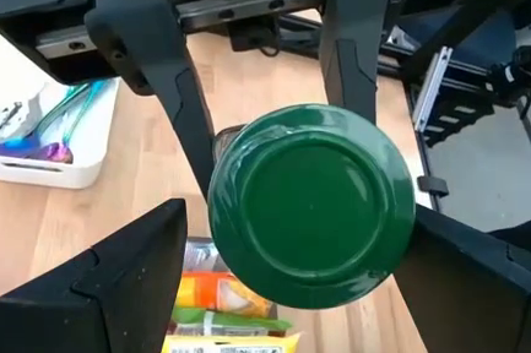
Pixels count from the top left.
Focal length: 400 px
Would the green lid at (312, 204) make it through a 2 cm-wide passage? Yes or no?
No.

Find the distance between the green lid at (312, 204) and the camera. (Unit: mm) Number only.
84

